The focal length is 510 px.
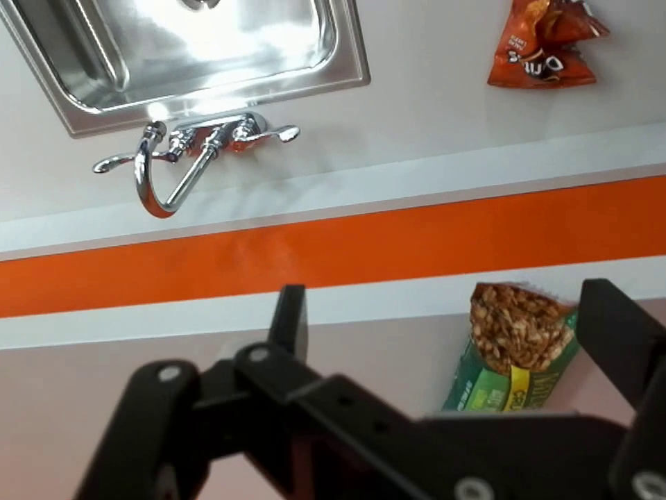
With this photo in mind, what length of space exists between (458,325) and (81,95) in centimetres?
73.5

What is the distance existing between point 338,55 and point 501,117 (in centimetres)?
24.0

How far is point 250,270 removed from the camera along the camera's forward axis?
0.664 m

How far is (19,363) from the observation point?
29.9 centimetres

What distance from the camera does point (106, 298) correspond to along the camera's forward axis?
2.287ft

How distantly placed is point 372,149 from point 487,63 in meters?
0.197

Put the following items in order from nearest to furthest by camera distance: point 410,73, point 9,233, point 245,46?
point 410,73, point 245,46, point 9,233

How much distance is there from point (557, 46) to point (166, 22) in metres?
0.556

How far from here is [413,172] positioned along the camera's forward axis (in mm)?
725

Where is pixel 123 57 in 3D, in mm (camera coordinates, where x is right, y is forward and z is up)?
(-333, 812, 306)

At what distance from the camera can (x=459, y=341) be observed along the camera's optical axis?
242 mm

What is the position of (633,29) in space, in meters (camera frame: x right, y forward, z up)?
(0.367, 0.607, 0.270)

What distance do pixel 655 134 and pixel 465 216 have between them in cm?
27.6

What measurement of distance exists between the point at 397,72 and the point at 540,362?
549 millimetres

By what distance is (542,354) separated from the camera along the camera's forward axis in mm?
208

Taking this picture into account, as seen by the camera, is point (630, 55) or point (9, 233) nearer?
point (630, 55)

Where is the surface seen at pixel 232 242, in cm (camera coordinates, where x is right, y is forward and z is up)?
(-14.2, 72.3, 1.1)

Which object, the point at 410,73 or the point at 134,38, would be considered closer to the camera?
the point at 410,73

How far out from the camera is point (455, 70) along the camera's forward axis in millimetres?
666

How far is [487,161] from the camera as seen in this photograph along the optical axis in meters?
0.701

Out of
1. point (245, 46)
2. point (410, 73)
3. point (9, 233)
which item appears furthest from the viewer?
point (9, 233)

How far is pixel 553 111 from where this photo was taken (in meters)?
0.680

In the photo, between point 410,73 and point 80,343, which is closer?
point 80,343
